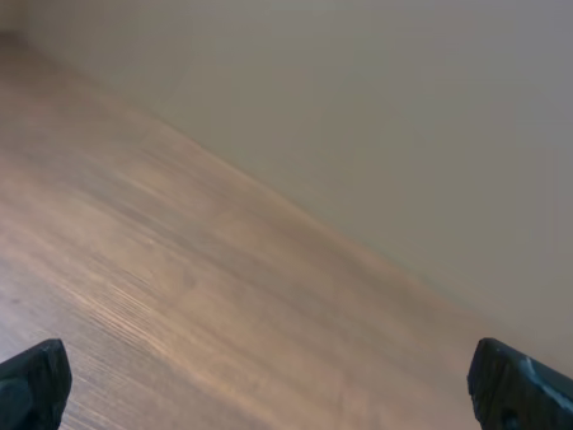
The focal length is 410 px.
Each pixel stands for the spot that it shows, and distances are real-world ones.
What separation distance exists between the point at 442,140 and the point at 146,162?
396 mm

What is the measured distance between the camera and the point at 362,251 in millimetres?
629

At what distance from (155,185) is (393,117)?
33.0cm

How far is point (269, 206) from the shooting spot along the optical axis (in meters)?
0.59

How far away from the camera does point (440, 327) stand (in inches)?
22.12

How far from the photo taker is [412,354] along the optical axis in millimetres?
473

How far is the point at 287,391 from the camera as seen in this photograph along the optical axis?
0.33 metres

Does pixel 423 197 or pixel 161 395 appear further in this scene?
pixel 423 197

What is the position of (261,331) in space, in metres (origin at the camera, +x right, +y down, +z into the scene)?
(-0.023, 0.106, 0.374)

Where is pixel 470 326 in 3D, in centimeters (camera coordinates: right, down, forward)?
(27.2, 16.4, 61.6)

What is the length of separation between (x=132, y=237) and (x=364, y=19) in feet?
1.30

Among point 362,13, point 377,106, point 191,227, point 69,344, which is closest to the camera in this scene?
point 69,344

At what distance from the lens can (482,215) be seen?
0.60 meters

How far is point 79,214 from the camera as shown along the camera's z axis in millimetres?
372

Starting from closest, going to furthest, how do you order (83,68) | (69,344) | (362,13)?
1. (69,344)
2. (362,13)
3. (83,68)

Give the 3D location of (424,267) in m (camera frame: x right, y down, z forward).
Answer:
(0.213, 0.081, 0.643)

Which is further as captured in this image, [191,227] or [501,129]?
[501,129]

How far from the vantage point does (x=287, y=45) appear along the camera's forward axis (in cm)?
56.6

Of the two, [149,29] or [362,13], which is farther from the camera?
[149,29]

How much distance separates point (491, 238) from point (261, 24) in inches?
17.56

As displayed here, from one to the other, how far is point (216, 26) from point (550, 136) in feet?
1.55

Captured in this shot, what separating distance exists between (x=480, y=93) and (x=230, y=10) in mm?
352

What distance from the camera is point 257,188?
0.62 meters
